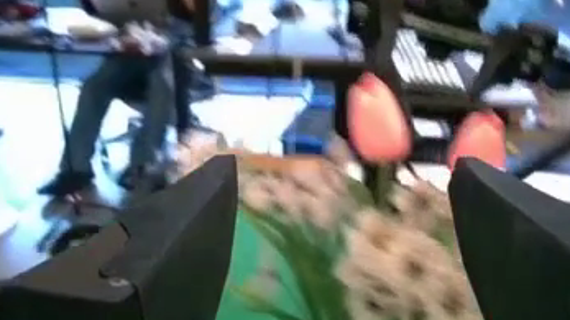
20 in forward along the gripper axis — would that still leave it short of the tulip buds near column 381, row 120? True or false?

False

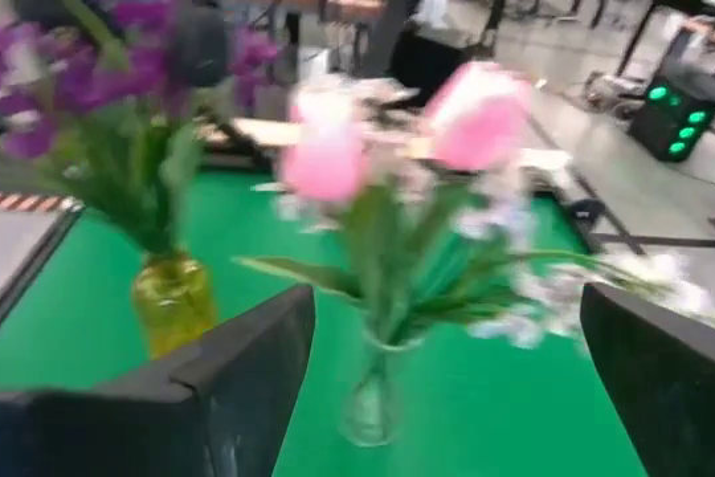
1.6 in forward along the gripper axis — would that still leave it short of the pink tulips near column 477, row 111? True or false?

True

